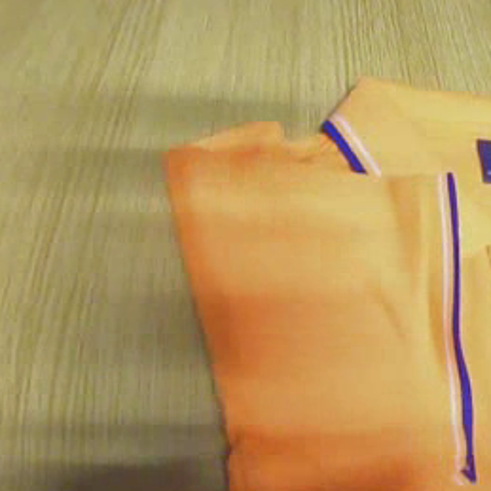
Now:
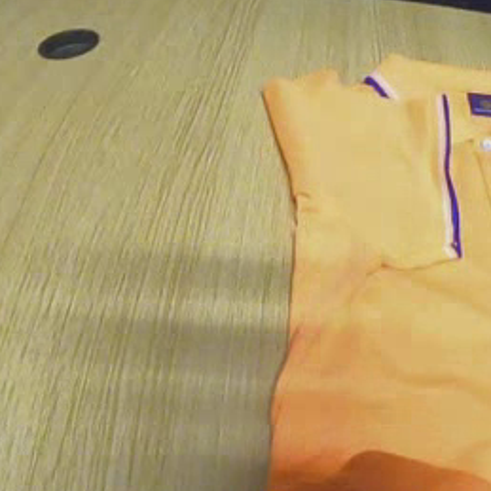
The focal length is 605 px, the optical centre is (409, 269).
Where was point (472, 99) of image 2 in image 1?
[484, 154]
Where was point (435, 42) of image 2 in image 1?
[424, 38]
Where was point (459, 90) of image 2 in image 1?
[466, 142]
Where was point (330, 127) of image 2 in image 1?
[273, 244]
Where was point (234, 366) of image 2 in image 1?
out of view
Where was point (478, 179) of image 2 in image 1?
out of view
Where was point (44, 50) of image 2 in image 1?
out of view
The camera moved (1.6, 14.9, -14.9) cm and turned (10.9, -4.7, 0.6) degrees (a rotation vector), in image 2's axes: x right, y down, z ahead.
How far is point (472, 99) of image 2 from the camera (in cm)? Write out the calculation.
Same point in image 1: (484, 154)
Lens distortion: too large to triangulate
Estimated depth ≈ 49.0 cm
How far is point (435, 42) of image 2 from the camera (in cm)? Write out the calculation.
Same point in image 1: (424, 38)
Lens distortion: too large to triangulate
Estimated depth ≈ 54.6 cm
